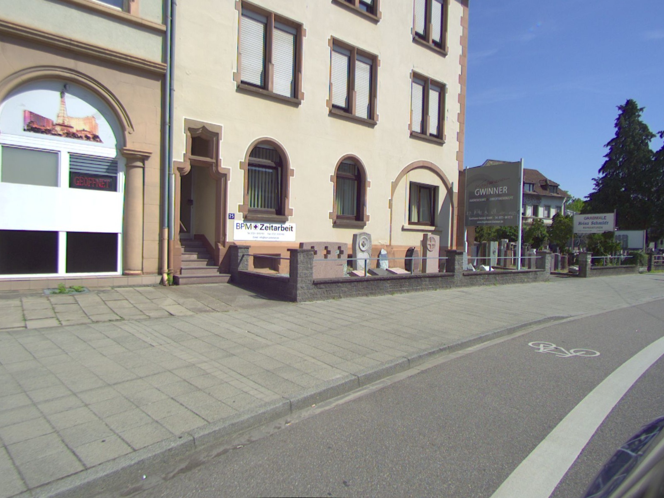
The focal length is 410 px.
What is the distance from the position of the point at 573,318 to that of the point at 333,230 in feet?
21.5

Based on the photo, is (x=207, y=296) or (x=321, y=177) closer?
(x=207, y=296)

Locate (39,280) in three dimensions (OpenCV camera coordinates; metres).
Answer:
(-5.75, 0.59, 7.70)

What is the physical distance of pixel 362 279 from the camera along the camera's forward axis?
9454 millimetres

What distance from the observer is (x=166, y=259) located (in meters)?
9.72

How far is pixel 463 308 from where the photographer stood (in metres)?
8.82

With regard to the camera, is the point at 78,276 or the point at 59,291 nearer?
the point at 59,291

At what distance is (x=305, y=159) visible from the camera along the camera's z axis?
12.0m

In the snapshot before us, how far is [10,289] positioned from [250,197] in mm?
5989

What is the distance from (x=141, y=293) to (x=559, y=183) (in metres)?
64.6

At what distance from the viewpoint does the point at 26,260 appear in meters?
7.79

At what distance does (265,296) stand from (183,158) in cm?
408

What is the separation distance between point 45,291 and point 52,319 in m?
2.23

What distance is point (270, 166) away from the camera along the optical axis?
1127 centimetres

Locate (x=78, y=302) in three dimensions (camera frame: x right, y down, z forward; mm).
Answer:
(-4358, 894, 6782)

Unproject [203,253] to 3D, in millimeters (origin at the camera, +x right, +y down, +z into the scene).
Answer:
(-3201, 104, 10031)

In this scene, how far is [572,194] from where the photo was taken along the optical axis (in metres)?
61.1

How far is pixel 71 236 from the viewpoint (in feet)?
27.2

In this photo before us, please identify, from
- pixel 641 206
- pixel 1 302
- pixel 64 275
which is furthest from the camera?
pixel 641 206

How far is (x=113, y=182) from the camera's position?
863 centimetres

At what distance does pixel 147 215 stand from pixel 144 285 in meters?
1.52

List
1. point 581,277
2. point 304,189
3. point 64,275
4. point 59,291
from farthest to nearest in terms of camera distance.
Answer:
1. point 581,277
2. point 304,189
3. point 64,275
4. point 59,291
